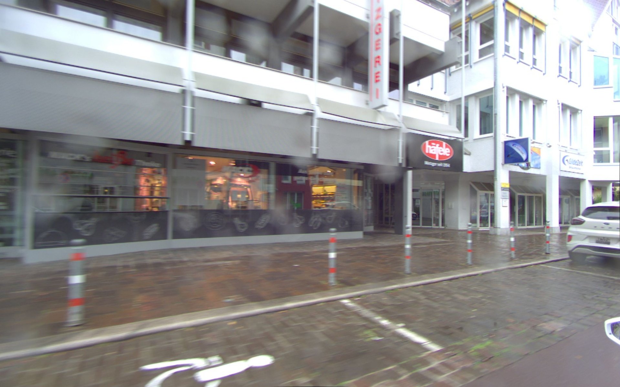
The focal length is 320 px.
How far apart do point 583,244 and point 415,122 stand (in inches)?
206

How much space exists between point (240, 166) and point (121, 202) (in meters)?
3.75

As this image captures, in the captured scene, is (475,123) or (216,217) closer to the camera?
(216,217)

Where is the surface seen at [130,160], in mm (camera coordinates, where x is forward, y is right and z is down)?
(9503, -5438, -1031)

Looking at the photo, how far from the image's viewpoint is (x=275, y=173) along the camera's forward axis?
33.6ft

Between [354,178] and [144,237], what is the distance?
769 cm

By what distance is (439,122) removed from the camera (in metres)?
10.8

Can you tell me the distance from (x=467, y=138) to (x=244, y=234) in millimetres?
12026

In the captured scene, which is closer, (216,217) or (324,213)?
(216,217)

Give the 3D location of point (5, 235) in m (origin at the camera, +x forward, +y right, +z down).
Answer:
(6.85, -6.62, 0.82)

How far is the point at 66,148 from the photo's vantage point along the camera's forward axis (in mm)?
8517

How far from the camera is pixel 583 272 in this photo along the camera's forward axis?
7.32m

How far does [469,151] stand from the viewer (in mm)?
15474

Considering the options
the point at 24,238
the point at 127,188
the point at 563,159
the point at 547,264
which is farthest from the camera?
the point at 563,159

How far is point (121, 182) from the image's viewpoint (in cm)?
948

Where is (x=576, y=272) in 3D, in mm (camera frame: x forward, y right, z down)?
(7577, 6298, 1745)

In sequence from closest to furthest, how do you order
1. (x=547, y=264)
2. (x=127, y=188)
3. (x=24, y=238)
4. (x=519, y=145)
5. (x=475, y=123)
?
(x=24, y=238), (x=547, y=264), (x=127, y=188), (x=519, y=145), (x=475, y=123)

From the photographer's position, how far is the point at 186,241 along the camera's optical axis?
8654mm

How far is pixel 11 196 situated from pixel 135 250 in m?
2.95

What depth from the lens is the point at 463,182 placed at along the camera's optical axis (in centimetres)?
1727

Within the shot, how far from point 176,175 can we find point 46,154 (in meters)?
3.25

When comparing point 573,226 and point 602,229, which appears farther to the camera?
point 573,226

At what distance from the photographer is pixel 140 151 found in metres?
9.45
